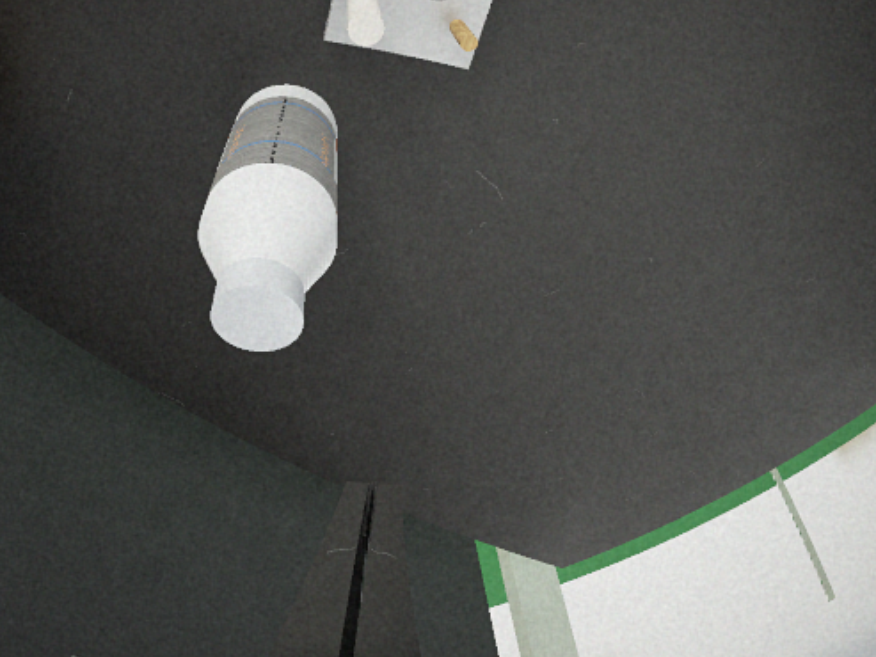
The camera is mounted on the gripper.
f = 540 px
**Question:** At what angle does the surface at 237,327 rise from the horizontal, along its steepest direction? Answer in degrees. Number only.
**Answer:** 0

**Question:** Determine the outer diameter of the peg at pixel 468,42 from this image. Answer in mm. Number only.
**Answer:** 7

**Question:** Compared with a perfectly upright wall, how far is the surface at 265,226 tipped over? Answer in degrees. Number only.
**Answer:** 27

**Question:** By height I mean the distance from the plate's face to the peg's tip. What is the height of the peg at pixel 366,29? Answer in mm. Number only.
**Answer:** 56

